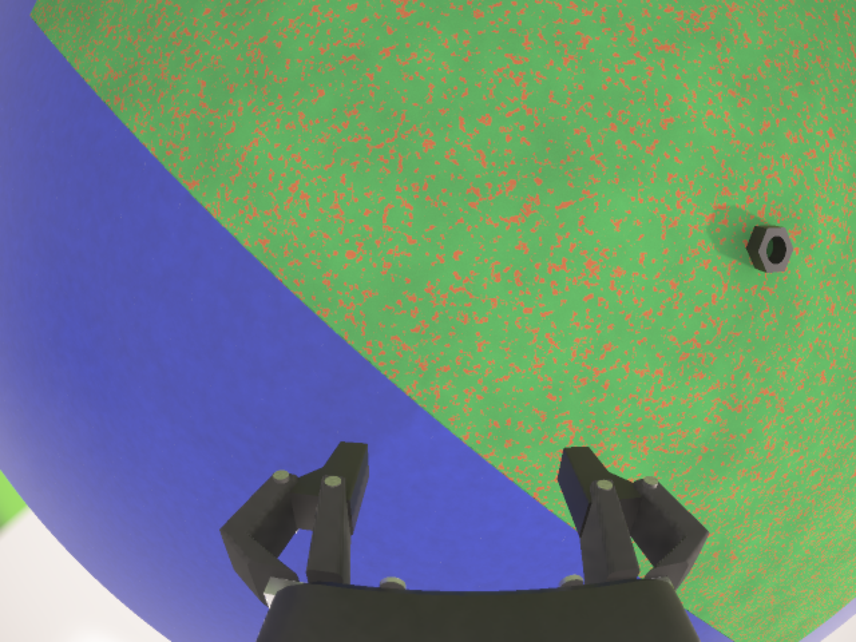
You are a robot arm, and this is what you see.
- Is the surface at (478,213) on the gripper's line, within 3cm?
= No
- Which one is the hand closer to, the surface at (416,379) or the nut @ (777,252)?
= surface at (416,379)
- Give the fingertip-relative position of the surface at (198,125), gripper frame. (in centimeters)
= 16.0 to the left; 14.3 up; 11.6 forward
